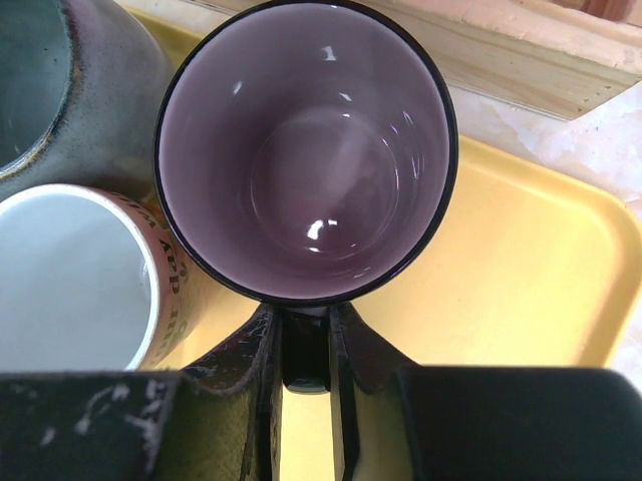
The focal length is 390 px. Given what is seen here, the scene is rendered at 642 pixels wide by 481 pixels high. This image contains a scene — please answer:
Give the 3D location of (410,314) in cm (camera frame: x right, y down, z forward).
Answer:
(4.4, 3.5, 19.4)

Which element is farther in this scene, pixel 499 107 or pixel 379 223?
pixel 499 107

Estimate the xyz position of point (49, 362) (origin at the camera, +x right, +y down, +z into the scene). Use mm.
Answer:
(-93, 41, 133)

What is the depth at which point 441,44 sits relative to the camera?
0.161 m

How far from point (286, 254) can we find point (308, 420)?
0.097 meters

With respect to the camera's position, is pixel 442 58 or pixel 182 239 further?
pixel 442 58

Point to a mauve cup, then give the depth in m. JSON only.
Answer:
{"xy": [302, 150], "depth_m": 0.156}

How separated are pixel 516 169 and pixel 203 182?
14.3 centimetres

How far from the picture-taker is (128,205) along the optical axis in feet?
0.407

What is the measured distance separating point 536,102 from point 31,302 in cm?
22.3

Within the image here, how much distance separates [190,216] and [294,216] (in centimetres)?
4.7

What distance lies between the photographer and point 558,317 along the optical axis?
0.612ft

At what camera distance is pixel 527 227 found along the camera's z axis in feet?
0.617

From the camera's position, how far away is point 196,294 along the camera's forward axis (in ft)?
0.476

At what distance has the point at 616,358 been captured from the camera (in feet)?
0.611

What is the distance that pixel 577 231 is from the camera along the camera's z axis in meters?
0.185

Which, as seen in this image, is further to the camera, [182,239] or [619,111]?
[619,111]

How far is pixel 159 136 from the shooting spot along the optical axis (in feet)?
0.380
